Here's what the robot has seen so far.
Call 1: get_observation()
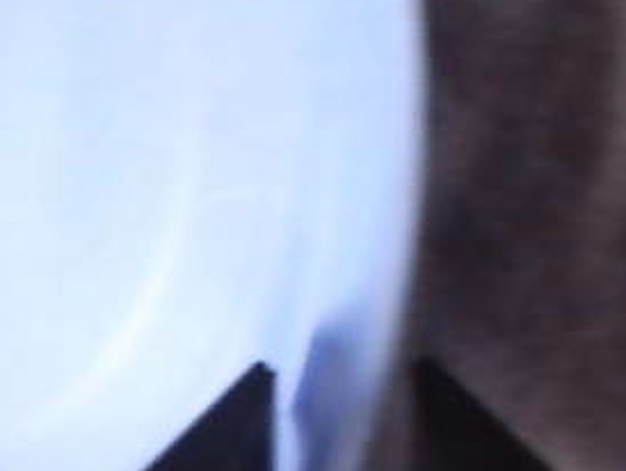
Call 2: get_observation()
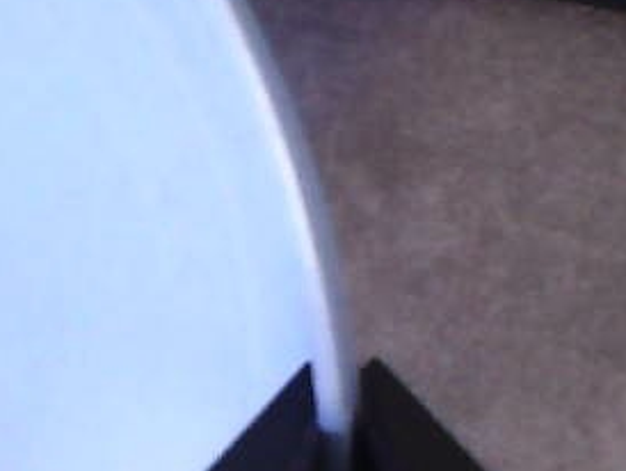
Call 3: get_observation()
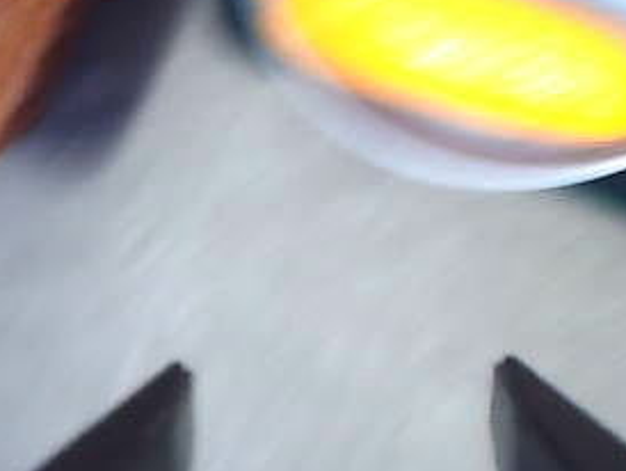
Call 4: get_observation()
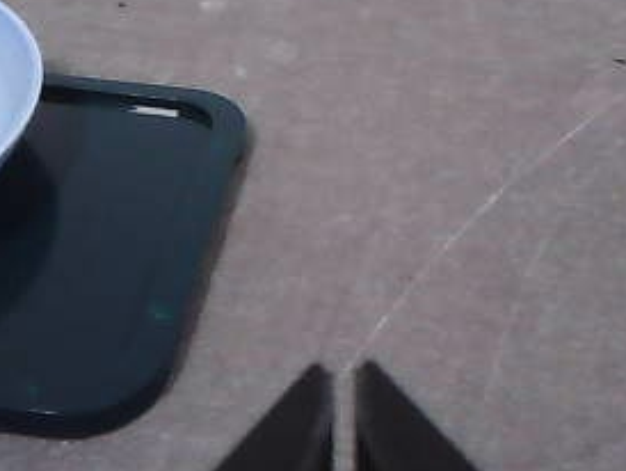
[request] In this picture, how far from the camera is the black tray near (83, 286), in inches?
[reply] 12.0 inches.
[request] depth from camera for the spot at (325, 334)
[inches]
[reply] 11.8 inches.
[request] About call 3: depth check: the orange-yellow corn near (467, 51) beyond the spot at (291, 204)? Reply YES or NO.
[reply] NO.
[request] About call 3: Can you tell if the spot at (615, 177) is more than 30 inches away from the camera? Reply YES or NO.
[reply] NO.
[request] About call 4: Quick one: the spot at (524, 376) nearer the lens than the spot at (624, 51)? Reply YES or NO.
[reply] YES.
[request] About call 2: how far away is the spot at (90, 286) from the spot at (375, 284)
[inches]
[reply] 4.6 inches.
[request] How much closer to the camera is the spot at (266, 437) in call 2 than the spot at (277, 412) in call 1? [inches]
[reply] 1.2 inches.
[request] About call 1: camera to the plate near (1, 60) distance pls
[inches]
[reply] 5.8 inches.
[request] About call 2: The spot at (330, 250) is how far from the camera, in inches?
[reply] 4.2 inches.
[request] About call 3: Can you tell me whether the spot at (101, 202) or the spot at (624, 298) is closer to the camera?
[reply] The spot at (624, 298).
